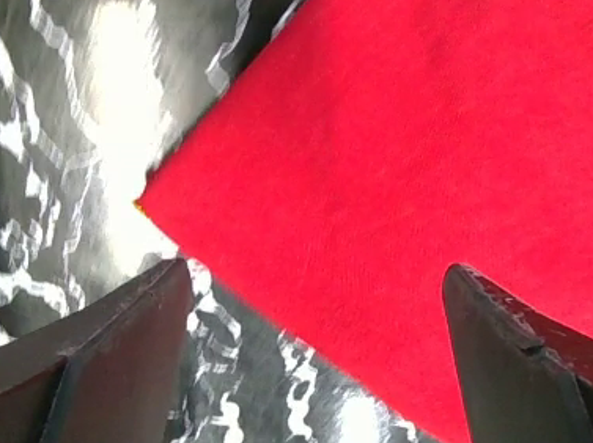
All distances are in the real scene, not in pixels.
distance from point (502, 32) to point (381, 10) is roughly 4.7 centimeters
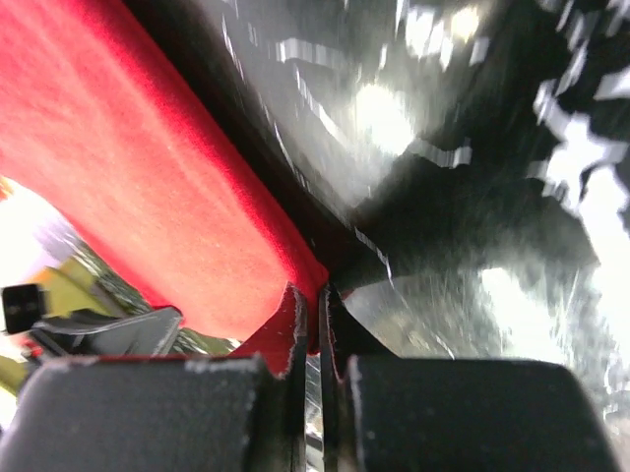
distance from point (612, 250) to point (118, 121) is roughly 13.7 centimeters
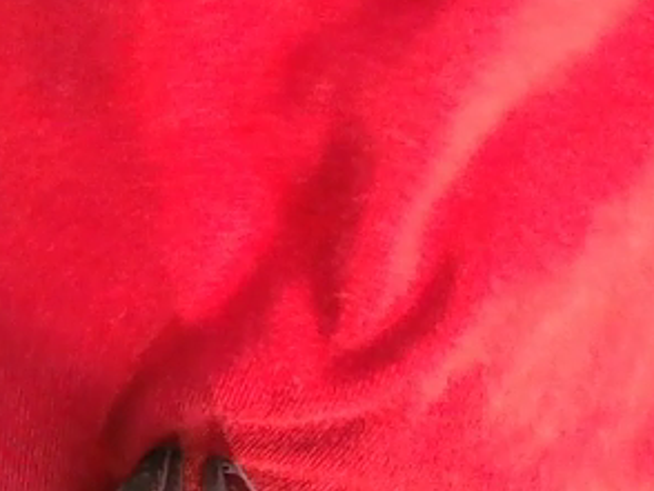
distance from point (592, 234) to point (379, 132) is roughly 3.9 centimeters
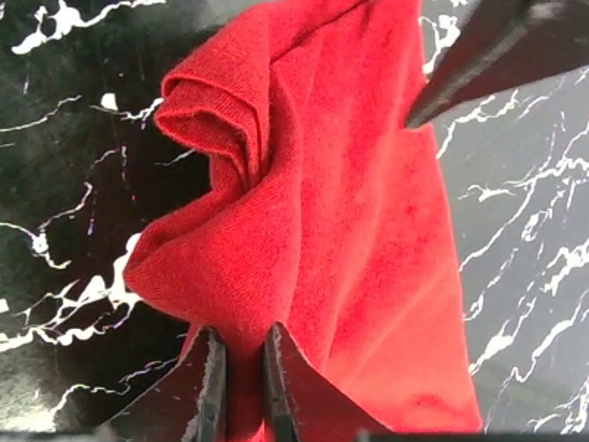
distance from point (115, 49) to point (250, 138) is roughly 10.1 centimeters
